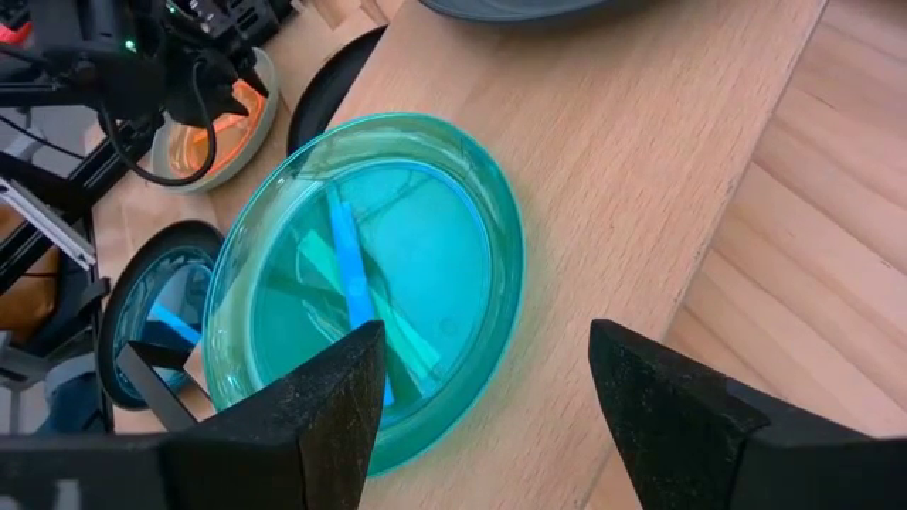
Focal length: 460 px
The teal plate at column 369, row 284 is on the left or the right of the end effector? left
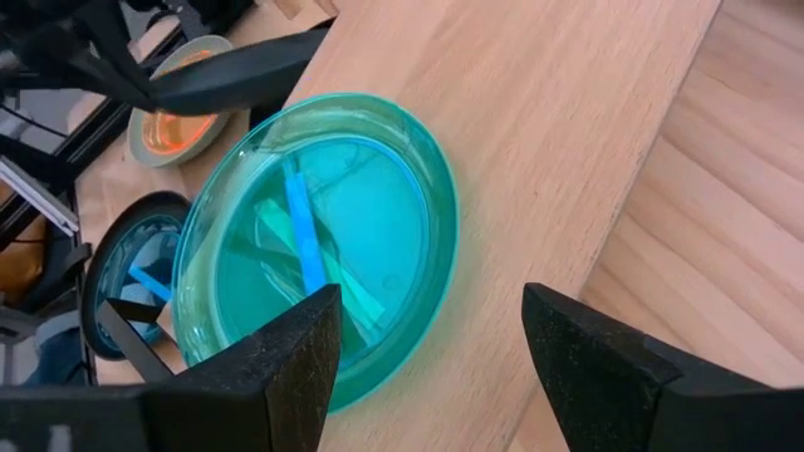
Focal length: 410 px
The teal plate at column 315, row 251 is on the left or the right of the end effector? left
